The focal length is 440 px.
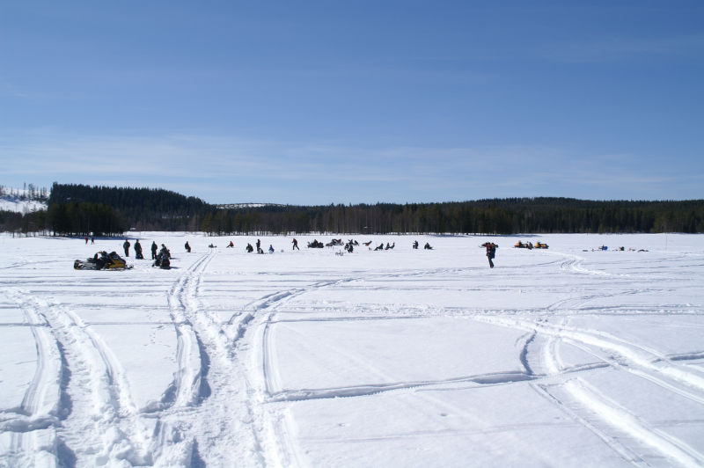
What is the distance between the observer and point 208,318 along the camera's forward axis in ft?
33.5

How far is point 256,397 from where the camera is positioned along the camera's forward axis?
17.6 ft

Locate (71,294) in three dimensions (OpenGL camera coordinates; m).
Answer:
(-8.70, -1.87, -13.80)

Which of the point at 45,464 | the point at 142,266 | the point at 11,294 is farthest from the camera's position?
the point at 142,266

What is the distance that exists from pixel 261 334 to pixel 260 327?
666 mm

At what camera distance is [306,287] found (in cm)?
1630

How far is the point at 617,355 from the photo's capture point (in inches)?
290

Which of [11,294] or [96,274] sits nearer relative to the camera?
[11,294]

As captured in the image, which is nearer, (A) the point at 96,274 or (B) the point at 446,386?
(B) the point at 446,386

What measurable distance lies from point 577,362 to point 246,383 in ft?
16.5

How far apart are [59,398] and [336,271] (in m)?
17.5

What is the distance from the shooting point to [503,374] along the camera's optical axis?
20.7 feet

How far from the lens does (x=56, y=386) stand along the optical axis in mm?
5598

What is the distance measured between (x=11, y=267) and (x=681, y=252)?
161ft

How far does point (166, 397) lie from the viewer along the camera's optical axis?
209 inches

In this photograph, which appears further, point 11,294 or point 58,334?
point 11,294

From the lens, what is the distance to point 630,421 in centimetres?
475

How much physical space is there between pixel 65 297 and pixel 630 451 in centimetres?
1416

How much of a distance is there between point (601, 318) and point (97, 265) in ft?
71.6

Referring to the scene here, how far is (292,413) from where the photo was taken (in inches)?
192

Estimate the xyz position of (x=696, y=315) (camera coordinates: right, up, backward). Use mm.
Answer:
(8567, -2024, -11055)

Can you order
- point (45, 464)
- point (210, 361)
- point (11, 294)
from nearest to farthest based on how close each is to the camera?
point (45, 464), point (210, 361), point (11, 294)

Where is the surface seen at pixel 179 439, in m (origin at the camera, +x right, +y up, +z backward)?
(-1.67, -1.98, -4.29)
